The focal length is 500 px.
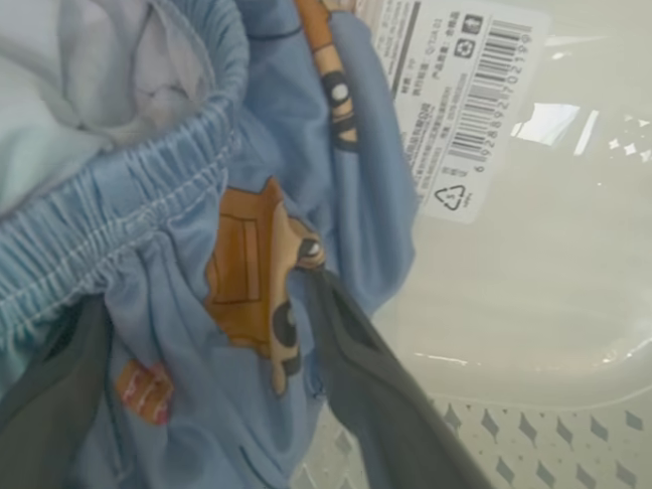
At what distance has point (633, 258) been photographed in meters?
0.170

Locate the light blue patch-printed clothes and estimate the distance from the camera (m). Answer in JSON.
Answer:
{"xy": [181, 174], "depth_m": 0.082}

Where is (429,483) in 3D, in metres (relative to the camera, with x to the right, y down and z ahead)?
(0.012, 0.029, 0.067)

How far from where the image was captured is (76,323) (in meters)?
0.081

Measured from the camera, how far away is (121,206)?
0.255 ft

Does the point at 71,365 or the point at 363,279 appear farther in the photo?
the point at 363,279

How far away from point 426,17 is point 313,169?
2.25 inches

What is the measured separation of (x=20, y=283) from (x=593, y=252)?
15.7cm

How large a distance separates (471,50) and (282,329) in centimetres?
8.9

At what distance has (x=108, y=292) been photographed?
0.084m

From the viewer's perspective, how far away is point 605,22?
0.451 feet

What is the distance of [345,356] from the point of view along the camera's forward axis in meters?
0.083

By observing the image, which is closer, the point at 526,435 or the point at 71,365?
the point at 71,365

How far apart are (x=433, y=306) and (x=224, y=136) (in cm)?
10.4

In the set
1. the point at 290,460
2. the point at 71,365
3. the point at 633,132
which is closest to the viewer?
the point at 71,365

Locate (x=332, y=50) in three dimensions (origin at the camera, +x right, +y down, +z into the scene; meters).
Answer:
(0.002, -0.040, 0.101)

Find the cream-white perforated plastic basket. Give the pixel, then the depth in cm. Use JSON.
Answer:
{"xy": [615, 295], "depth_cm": 17.5}

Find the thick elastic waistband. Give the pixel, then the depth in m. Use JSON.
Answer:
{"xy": [31, 246], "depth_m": 0.072}

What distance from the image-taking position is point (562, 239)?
0.537 feet

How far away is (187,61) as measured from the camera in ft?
0.279
